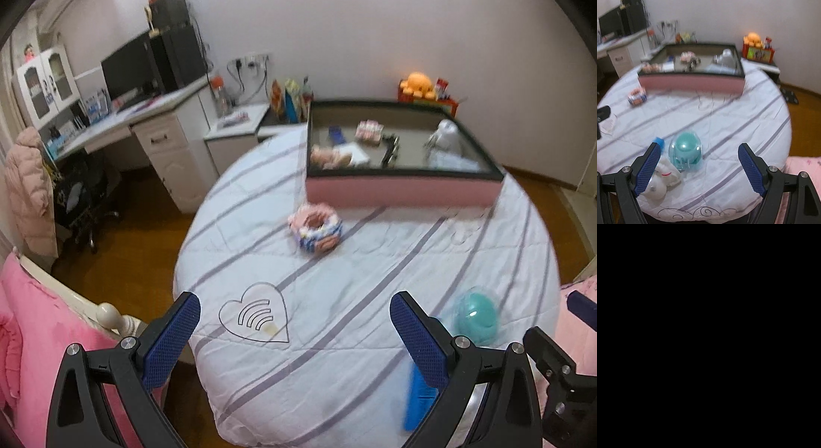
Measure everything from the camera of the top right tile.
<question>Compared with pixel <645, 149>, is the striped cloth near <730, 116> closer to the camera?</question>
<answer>no</answer>
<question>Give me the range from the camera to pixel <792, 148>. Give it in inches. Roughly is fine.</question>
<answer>That's 37 in.</answer>
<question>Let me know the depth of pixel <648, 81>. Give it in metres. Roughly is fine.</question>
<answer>Roughly 0.29 m from the viewpoint.</answer>
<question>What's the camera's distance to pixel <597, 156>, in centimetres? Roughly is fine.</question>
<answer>Somewhere near 17 cm.</answer>
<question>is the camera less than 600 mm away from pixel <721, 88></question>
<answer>yes</answer>
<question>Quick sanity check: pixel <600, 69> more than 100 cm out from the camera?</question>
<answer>yes</answer>
